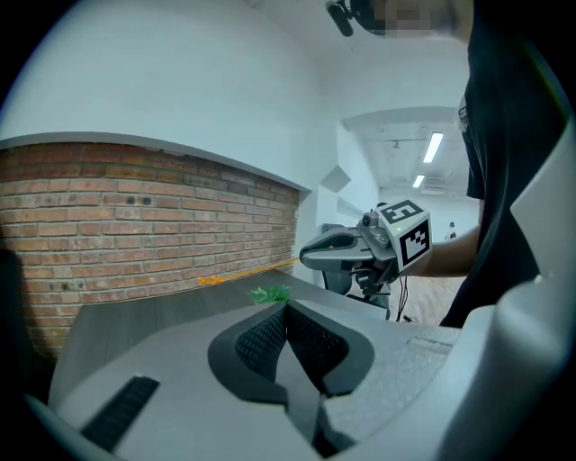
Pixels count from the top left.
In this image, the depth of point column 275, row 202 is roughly 39.1in.
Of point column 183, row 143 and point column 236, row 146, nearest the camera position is point column 183, row 143.
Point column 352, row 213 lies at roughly 102.5in from the camera.
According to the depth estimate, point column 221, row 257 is 28.5in from the camera.
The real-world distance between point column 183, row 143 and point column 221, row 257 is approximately 23.4in.
